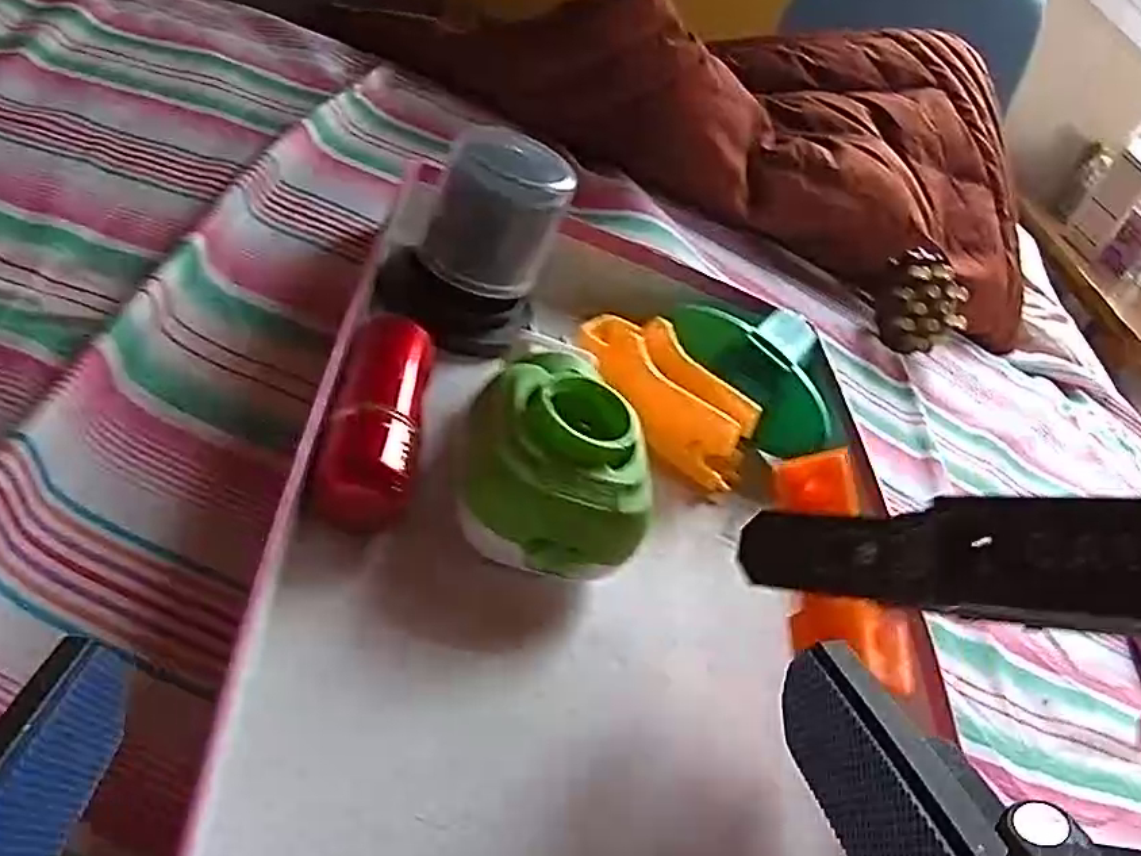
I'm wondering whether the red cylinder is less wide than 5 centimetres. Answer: Yes.
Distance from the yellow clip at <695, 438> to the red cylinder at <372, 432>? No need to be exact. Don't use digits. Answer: Twelve centimetres.
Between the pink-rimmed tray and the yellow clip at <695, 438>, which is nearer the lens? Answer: The pink-rimmed tray.
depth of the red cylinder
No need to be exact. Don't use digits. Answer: Twenty-one centimetres.
